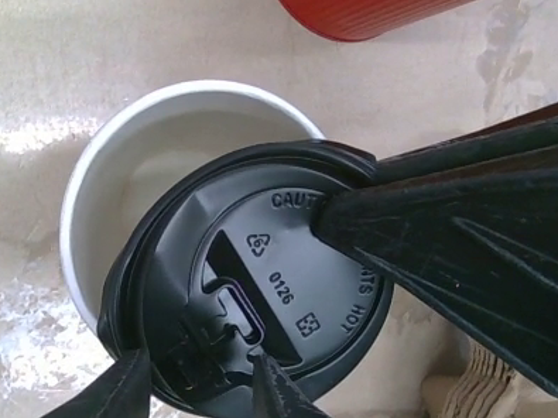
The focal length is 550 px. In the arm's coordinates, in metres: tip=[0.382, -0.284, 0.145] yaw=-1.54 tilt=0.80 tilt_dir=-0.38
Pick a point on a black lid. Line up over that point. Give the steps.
Black lid: at (223, 276)
Spot straight below the gripper: (190, 356)
Gap right in the picture ≈ 0.010 m
Gap up in the picture ≈ 0.023 m
Picture right, in the arm's axes = (cos(yaw), sin(yaw)) = (cos(-1.54), sin(-1.54)) = (0.031, -1.000)
Picture up, in the arm's axes = (-sin(yaw), cos(yaw)) = (1.000, 0.031)
Move = gap right × picture right + gap up × picture up = 0.010 × (0.031, -1.000) + 0.023 × (1.000, 0.031) = (0.023, -0.009) m
New position = tip + move = (0.382, -0.284) + (0.023, -0.009) = (0.405, -0.293) m
Length of the move = √(0.023² + (-0.009)²) = 0.025 m
Lined up before moving (within 0.02 m)? 0.025 ≥ 0.02, so no
